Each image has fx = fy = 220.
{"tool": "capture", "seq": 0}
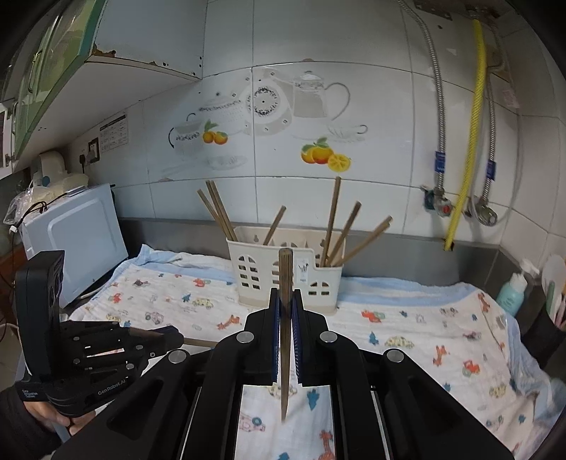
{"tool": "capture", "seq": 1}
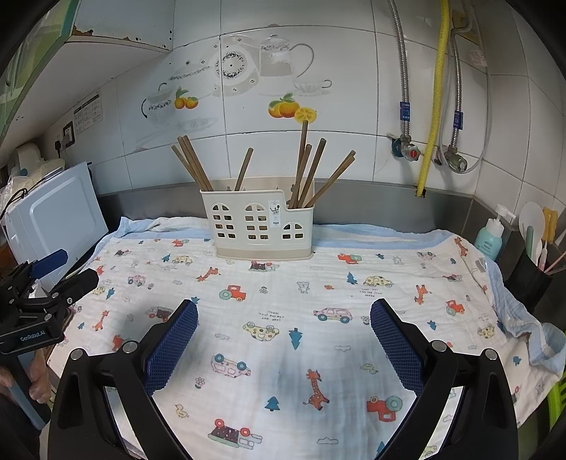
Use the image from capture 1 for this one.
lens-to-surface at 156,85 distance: 36.4 cm
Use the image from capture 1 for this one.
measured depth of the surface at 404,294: 31.7 cm
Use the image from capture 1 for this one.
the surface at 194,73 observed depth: 35.3 cm
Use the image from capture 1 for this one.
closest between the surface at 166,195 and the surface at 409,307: the surface at 409,307
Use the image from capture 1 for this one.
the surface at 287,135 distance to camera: 42.8 cm
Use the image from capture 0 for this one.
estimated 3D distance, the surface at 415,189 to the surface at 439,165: 7.9 cm
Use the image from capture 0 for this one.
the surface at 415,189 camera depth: 38.6 cm
